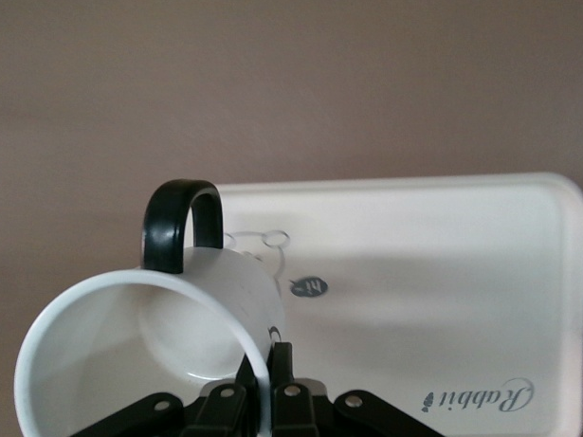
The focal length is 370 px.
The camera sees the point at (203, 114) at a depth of 276 millimetres.
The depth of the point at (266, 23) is 270 millimetres.
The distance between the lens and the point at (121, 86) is 275 millimetres.
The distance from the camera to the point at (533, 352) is 285 millimetres.
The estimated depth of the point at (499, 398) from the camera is 289 millimetres.
